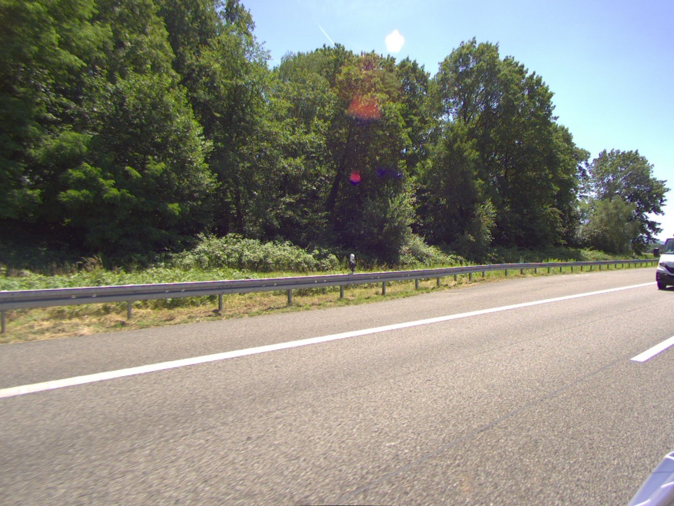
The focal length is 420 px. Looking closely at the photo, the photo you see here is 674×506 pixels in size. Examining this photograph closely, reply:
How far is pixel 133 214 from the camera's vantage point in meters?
24.2

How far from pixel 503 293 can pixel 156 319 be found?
10628 millimetres

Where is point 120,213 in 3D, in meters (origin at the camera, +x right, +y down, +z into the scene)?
(-11.39, -2.01, 22.19)

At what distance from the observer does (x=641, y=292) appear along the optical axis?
560 inches

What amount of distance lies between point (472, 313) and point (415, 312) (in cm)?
128

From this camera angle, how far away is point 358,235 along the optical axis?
108ft

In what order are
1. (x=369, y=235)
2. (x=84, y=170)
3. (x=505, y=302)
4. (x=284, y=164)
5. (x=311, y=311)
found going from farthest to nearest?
(x=284, y=164)
(x=369, y=235)
(x=84, y=170)
(x=505, y=302)
(x=311, y=311)

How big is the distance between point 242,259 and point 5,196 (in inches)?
456

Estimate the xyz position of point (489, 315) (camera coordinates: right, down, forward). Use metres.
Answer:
(3.39, 1.34, 9.23)

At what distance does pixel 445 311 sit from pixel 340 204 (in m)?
27.9

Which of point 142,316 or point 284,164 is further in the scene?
point 284,164

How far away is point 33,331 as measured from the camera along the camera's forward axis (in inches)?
281

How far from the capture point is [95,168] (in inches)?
834

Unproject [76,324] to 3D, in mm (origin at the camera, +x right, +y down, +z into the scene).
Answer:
(-4628, 1213, 7537)

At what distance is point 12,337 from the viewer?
6835mm

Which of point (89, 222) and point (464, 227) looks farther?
point (464, 227)

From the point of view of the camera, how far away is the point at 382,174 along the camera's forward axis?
1460 inches

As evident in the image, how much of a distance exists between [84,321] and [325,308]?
16.6ft

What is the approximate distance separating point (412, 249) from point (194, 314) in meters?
28.0

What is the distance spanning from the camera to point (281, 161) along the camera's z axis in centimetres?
3341

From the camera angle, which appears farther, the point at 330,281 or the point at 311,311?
the point at 330,281

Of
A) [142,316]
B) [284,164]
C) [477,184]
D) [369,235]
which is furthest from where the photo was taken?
[477,184]

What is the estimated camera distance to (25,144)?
70.2 ft
